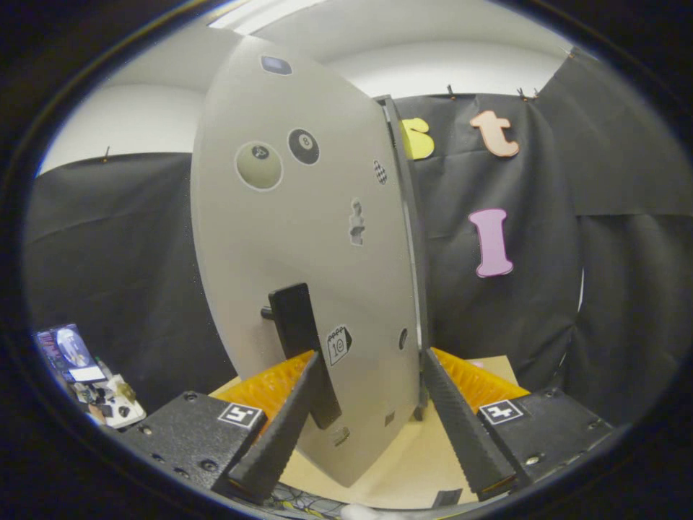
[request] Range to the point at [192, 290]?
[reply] The camera sees the point at [192, 290] at a depth of 43.3 inches.
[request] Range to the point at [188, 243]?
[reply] The camera sees the point at [188, 243] at a depth of 43.7 inches.
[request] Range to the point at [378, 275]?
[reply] The camera sees the point at [378, 275] at a depth of 13.0 inches.
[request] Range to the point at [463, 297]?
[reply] The camera sees the point at [463, 297] at a depth of 35.4 inches.
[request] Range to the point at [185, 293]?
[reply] The camera sees the point at [185, 293] at a depth of 42.2 inches.
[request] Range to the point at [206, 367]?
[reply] The camera sees the point at [206, 367] at a depth of 42.0 inches.
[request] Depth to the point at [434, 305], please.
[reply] The camera is separated from the point at [434, 305] by 37.1 inches.
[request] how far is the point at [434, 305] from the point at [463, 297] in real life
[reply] In the real scene, the point at [463, 297] and the point at [434, 305] are separated by 5.2 inches, point to point.
